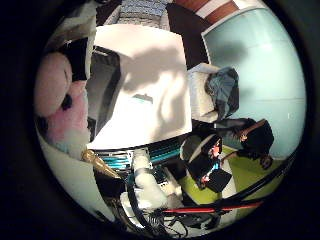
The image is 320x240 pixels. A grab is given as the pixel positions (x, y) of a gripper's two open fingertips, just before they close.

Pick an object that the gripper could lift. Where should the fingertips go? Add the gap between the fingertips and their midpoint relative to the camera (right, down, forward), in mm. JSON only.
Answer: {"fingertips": [[139, 106], [141, 96]], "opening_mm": 51, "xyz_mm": [-138, 0, 340]}

